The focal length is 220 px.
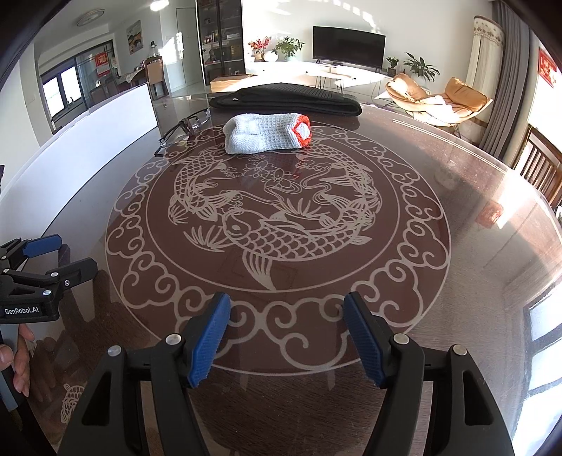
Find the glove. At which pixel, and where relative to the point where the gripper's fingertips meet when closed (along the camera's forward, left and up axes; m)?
(267, 137), offset (0.090, 0.020, 0.151)

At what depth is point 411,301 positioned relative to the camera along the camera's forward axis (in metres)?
0.12

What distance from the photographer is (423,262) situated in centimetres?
14.1

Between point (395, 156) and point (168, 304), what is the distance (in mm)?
290

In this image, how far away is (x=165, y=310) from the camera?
12.1 centimetres

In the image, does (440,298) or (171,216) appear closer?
(440,298)

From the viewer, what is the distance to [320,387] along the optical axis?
9.5 centimetres

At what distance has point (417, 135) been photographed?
296 mm

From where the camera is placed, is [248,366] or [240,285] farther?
[240,285]

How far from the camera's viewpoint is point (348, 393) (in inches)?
3.59

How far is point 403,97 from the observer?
44.60 inches

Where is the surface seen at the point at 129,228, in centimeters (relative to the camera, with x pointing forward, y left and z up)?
(16.6, 14.7, 1.2)

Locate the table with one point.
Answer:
[474, 281]

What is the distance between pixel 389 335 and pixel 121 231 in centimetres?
22.5

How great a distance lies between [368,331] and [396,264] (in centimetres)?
8.0

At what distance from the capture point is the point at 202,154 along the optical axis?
241 mm

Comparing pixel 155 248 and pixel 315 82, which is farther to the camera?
pixel 315 82

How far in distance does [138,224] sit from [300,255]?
15.1 centimetres

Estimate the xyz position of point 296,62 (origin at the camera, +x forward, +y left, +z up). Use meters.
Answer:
(2.009, -0.147, 2.225)
